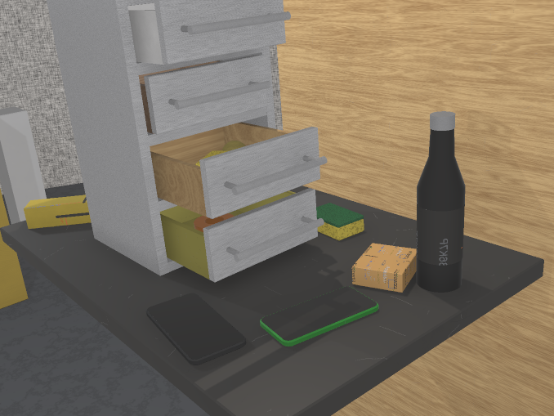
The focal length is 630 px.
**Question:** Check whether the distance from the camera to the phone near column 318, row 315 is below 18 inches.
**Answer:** No

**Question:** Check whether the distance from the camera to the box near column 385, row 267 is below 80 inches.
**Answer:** Yes

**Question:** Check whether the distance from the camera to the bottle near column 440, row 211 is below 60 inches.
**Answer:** Yes

